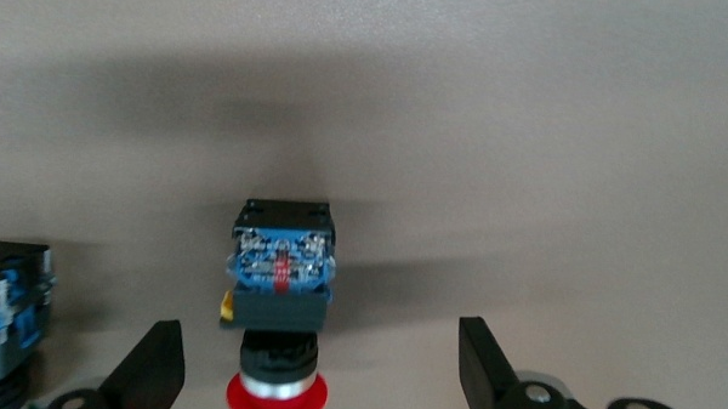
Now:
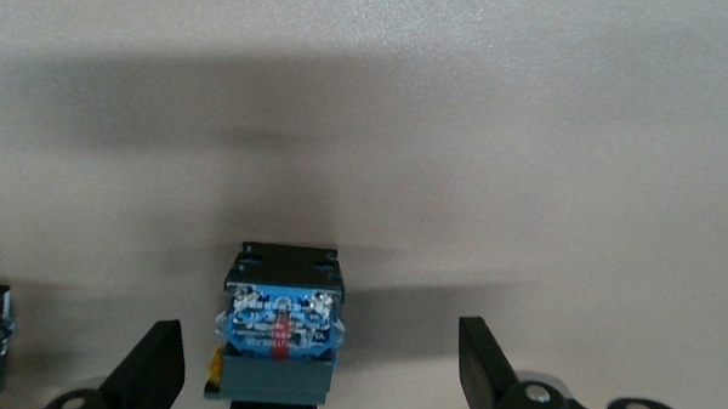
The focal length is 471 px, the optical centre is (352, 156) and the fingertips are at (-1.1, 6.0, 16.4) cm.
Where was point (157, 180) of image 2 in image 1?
[170, 148]
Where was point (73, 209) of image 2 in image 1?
[99, 176]
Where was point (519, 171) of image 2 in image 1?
[503, 141]
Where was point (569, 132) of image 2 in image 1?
[550, 105]
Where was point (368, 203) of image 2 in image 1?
[357, 163]
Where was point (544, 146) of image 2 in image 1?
[525, 119]
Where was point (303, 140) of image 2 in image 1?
[296, 107]
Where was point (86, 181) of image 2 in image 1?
[109, 152]
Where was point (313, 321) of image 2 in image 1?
[309, 258]
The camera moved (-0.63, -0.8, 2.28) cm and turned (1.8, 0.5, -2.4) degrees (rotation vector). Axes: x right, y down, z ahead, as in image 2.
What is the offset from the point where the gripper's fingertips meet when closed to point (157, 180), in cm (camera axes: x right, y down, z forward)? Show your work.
Match in image 1: (170, 148)
Lens distortion: small
Corrected for the turn = (170, 148) rotated by (-1.8, -0.5, 2.4) degrees = (166, 155)
Shift in y = 155 - 180 = -25 px
Pixels from centre = 155 - 156 = -1 px
Depth = (focal length * move down - pixels from centre * move ahead) / shift = (471 * (-0.8) - (-1) * 2.28) / (-25) = (-376.8 - (-2.28)) / (-25) = -374.52 / (-25) = 15.0 cm
Right of the camera = (x - centre x) * depth / focal length = (157 - 352) * 15.0 / 471 = -6.2 cm
Down from the camera = (y - centre y) * depth / focal length = (180 - 156) * 15.0 / 471 = 0.8 cm
Offset = (right, down, depth) - fingertips = (-6.2, 0.8, 15.0) - (-1.1, 6.0, 16.4) = (-5.1, -5.2, -1.4) cm
Would closing now pinch that exact spot? no
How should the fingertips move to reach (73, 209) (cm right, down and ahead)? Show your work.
Match in image 1: (99, 176)
Lens distortion: small
Corrected for the turn = (99, 176) rotated by (-1.8, -0.5, 2.4) degrees = (92, 180)
Shift in y = 180 - 209 = -29 px
Pixels from centre = 180 - 156 = 24 px
Depth = (focal length * move down - pixels from centre * move ahead) / shift = (471 * (-0.8) - 24 * 2.28) / (-29) = (-376.8 - 54.72) / (-29) = -431.52 / (-29) = 14.9 cm
Right of the camera = (x - centre x) * depth / focal length = (73 - 352) * 14.9 / 471 = -8.8 cm
Down from the camera = (y - centre y) * depth / focal length = (209 - 156) * 14.9 / 471 = 1.7 cm
Offset = (right, down, depth) - fingertips = (-8.8, 1.7, 14.9) - (-1.1, 6.0, 16.4) = (-7.7, -4.3, -1.5) cm
Would closing now pinch that exact spot? no
